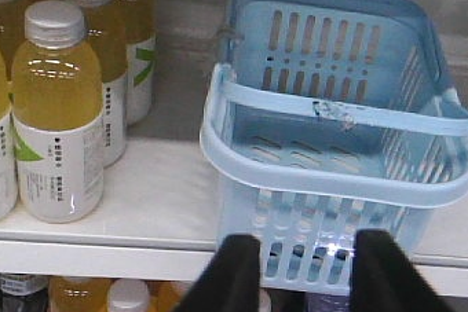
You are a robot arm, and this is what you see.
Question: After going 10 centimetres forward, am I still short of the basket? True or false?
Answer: true

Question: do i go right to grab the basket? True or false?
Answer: true

